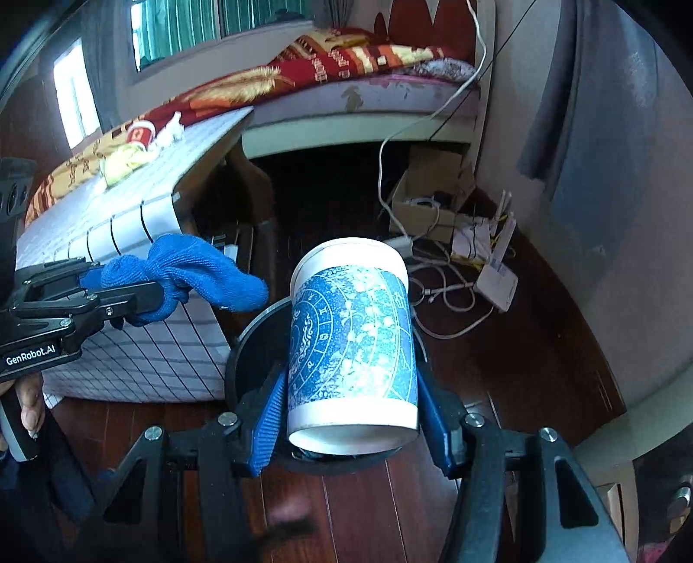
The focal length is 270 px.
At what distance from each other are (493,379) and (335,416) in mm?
548

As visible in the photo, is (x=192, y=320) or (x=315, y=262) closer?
(x=315, y=262)

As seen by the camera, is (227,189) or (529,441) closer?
(529,441)

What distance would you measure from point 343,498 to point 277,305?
361 mm

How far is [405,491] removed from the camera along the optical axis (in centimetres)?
38.0

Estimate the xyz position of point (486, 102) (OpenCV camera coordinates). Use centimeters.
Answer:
(45.1, -64.8, 61.0)

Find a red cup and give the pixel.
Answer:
(141, 134)

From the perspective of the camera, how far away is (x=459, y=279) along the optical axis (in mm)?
674

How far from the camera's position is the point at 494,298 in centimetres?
59.9

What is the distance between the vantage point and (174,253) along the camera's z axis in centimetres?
13.3

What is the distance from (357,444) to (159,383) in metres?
0.438

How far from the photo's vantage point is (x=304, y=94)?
0.557m

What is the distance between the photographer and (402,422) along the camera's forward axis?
80 millimetres

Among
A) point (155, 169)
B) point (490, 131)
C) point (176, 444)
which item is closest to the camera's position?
point (176, 444)

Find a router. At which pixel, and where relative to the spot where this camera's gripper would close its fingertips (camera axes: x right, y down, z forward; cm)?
(498, 282), offset (39.2, -8.1, 49.2)

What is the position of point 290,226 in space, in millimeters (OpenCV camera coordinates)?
(-197, -244, 856)

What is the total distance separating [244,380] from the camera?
31.0cm

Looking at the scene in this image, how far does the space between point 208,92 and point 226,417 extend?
0.821 meters

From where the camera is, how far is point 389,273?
11.9 cm
